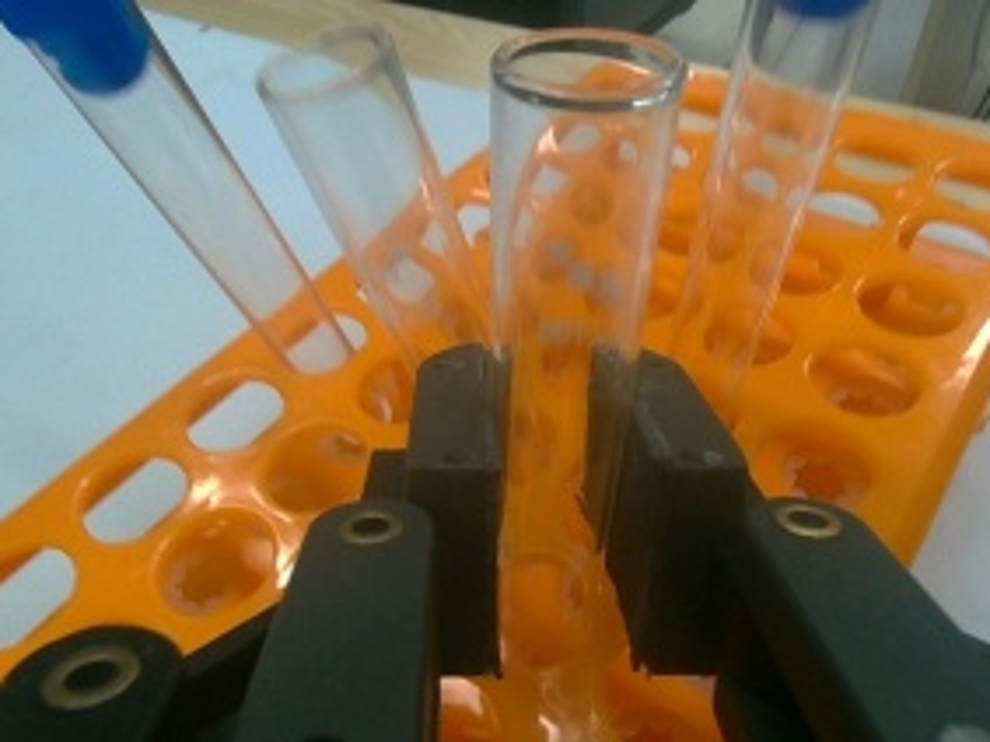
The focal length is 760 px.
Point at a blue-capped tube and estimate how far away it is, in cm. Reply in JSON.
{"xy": [89, 36], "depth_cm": 9.3}
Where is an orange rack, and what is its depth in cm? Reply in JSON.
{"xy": [152, 544], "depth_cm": 12.2}
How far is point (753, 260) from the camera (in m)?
0.108
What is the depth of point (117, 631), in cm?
6.3
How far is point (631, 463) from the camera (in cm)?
8.3
